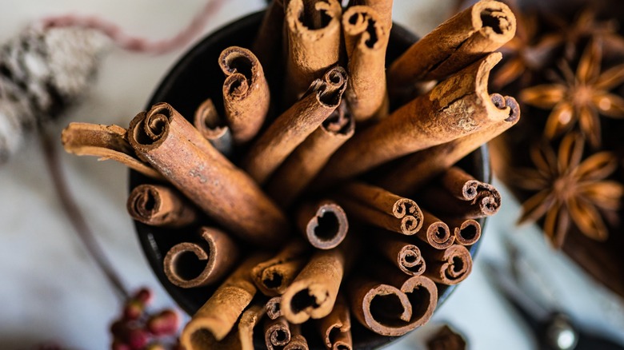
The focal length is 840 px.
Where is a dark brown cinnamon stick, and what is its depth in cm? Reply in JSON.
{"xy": [206, 175], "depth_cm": 20.1}
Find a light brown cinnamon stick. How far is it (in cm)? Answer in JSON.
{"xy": [421, 123], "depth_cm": 19.8}
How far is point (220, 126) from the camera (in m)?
0.213
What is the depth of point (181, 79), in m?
0.222
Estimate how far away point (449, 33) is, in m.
0.195
